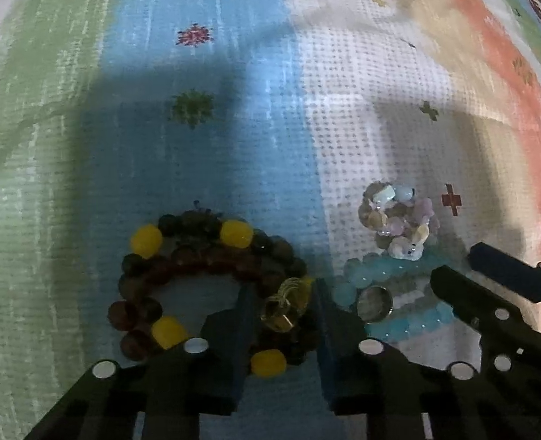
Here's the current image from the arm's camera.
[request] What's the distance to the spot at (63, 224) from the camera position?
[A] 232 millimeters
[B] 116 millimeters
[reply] [B]
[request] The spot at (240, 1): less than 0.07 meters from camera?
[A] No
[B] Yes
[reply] [A]
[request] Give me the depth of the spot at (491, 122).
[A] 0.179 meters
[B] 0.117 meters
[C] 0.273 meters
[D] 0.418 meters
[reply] [A]
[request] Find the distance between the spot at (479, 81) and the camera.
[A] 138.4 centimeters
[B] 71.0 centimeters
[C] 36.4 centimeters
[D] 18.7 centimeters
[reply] [D]
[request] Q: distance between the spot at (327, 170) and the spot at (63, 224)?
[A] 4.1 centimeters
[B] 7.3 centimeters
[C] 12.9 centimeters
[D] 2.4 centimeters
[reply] [C]
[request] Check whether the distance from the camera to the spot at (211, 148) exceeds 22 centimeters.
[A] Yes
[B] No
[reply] [B]
